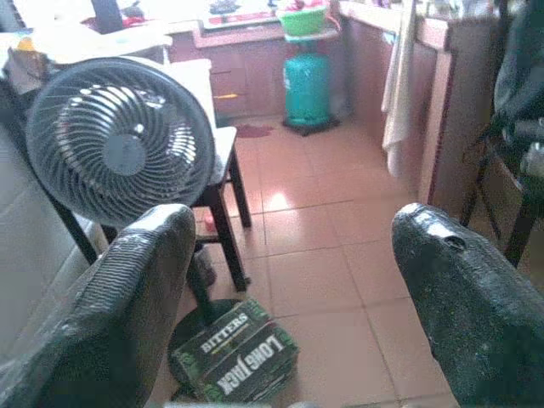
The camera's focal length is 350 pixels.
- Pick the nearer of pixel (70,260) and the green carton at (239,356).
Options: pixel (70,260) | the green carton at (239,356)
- the green carton at (239,356)
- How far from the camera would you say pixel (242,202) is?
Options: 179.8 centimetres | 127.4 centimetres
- 127.4 centimetres
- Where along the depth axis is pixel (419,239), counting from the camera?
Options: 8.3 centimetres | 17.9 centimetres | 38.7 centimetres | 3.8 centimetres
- 8.3 centimetres
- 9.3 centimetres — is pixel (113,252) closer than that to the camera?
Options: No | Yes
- Yes
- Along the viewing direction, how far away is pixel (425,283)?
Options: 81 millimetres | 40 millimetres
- 81 millimetres
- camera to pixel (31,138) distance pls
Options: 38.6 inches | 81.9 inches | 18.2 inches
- 18.2 inches
